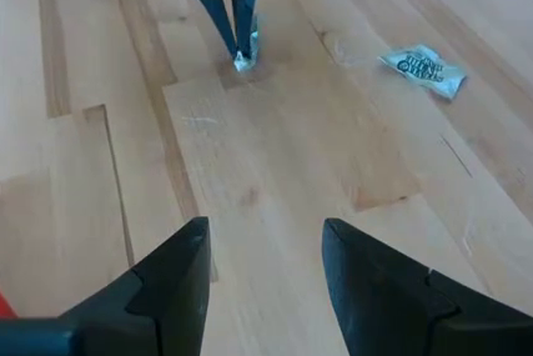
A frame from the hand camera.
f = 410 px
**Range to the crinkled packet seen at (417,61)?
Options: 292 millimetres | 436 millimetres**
292 millimetres

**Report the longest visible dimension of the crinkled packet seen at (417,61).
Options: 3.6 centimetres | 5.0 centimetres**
5.0 centimetres

